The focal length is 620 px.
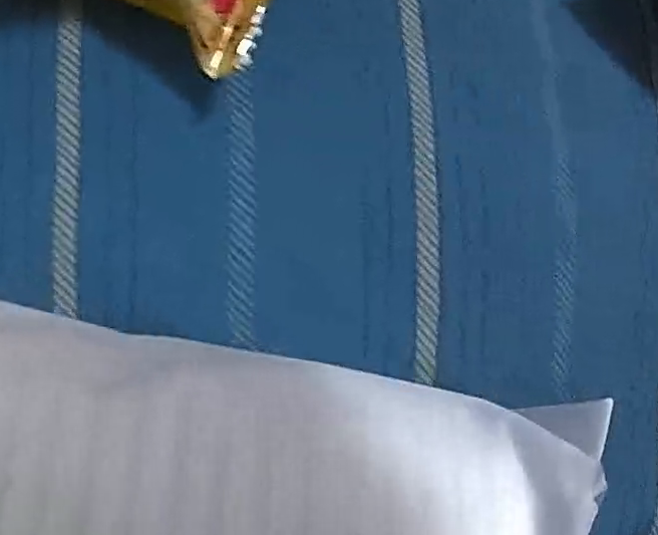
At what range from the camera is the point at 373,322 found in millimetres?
136

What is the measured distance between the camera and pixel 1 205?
11.8cm

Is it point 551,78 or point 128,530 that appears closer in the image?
point 128,530

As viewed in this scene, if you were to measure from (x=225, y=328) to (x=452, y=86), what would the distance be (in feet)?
0.267

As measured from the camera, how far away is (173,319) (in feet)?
0.410

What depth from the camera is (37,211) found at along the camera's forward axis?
0.120 meters

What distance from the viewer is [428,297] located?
140mm

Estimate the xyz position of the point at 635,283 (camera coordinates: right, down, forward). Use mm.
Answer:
(86, -1, 156)

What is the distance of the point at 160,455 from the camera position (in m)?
0.069

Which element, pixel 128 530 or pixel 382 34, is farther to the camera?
pixel 382 34

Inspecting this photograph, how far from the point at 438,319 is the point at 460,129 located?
0.046m

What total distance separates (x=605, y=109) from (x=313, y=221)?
0.307 feet

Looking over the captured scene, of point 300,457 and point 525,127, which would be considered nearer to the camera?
point 300,457

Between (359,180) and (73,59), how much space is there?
0.069 m

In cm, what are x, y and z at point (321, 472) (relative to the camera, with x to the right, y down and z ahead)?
(-0.1, 2.5, 7.3)

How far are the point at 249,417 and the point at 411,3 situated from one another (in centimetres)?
11.8

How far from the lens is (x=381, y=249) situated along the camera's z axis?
138mm

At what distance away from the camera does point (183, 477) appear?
6.8cm

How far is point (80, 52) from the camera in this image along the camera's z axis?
0.415 ft

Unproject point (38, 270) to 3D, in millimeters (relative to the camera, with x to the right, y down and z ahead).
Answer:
(-61, -1, 119)

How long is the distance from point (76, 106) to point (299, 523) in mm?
100
